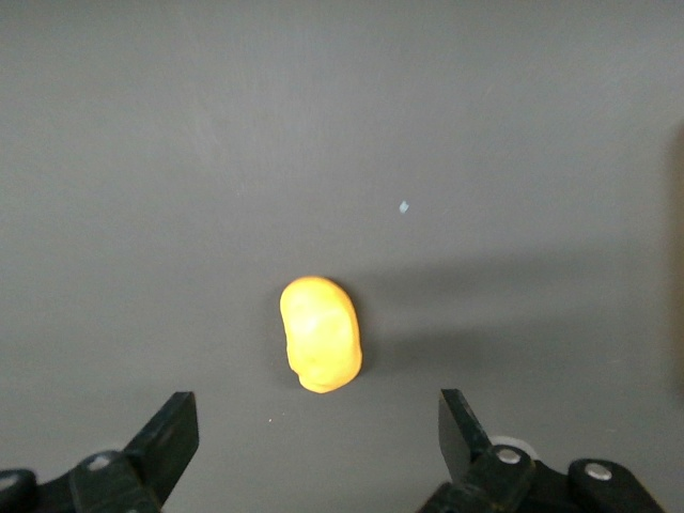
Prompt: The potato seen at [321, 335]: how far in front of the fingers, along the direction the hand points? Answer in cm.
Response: 14.2 cm

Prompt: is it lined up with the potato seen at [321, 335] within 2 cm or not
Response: yep

